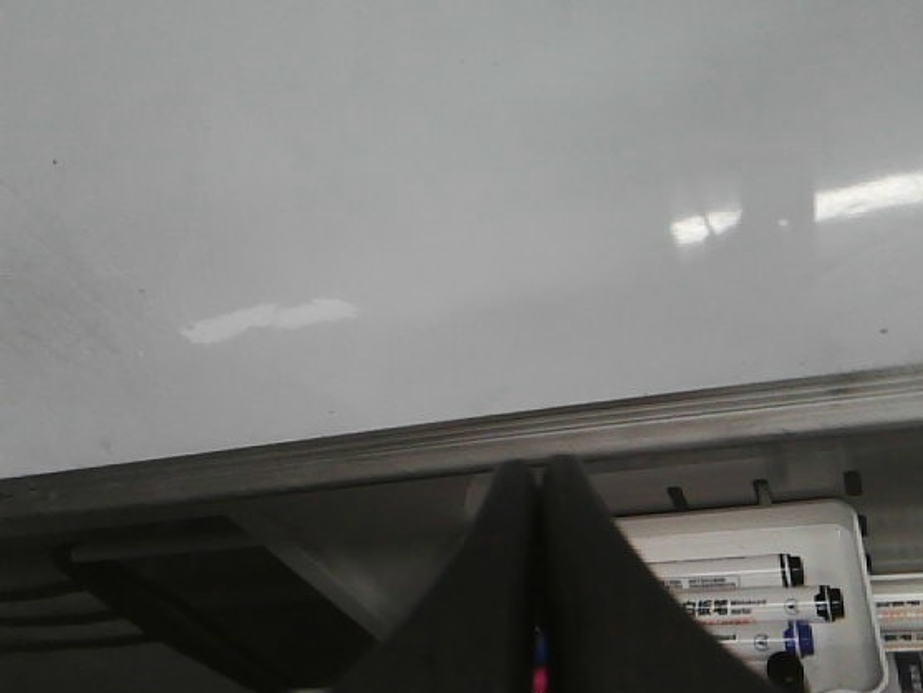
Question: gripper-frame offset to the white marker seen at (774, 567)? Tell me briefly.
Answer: Approximately 4.5 inches right, 7.1 inches down and 8.4 inches forward.

